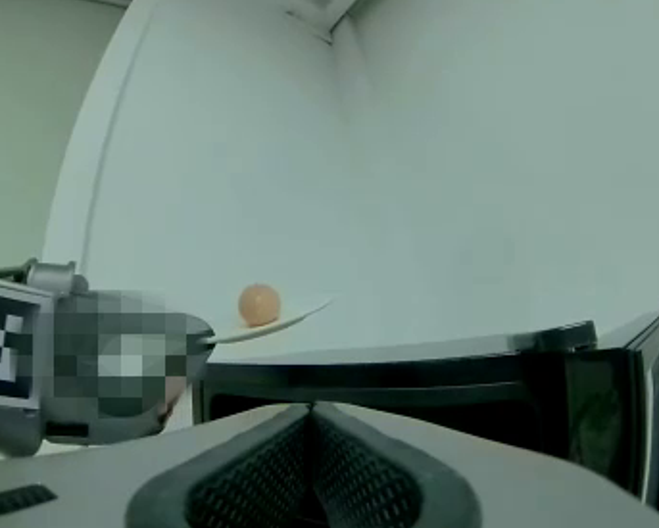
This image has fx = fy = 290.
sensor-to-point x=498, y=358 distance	188 mm.
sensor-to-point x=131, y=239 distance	651 mm.
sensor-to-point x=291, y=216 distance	965 mm.
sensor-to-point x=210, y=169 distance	833 mm.
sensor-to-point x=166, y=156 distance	756 mm.
